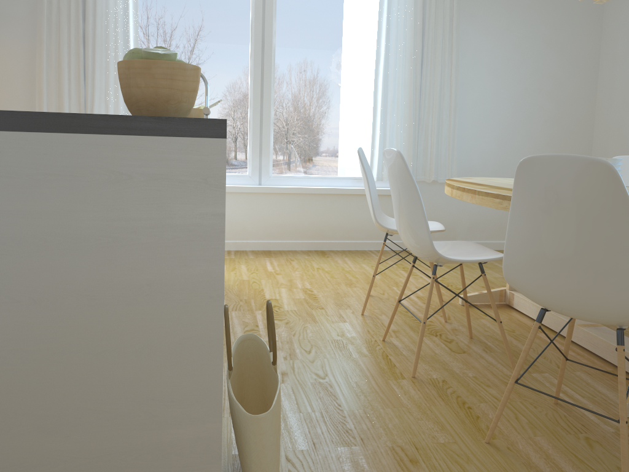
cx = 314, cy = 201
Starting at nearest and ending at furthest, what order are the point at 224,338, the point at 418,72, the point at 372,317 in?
1. the point at 224,338
2. the point at 372,317
3. the point at 418,72

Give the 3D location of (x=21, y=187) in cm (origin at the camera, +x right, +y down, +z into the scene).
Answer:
(-57, -3, 106)

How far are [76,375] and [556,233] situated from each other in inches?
48.0

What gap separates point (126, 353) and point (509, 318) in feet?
7.75

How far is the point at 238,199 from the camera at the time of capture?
4.55 m

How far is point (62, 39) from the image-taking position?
13.5 ft

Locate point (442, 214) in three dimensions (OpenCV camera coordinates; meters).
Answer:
(1.15, 0.12, 4.87)

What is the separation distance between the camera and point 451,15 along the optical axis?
4630 millimetres

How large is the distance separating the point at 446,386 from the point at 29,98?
3.75 m

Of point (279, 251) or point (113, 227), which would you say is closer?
point (113, 227)

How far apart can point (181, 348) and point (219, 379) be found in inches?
4.2

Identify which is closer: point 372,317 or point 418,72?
point 372,317

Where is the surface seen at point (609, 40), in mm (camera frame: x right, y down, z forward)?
(2627, -1434, 4850)

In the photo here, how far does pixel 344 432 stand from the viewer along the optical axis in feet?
5.66

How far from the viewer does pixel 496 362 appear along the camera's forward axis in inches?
92.0

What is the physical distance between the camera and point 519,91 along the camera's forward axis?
487cm

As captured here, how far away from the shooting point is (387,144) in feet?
15.1

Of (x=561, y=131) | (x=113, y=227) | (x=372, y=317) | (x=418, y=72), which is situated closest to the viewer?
(x=113, y=227)

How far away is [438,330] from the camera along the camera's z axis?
272cm

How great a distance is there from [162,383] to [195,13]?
3.84 m

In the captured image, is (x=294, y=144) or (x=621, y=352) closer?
(x=621, y=352)

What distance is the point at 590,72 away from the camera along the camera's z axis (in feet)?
16.3

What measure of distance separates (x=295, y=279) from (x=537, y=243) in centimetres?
231
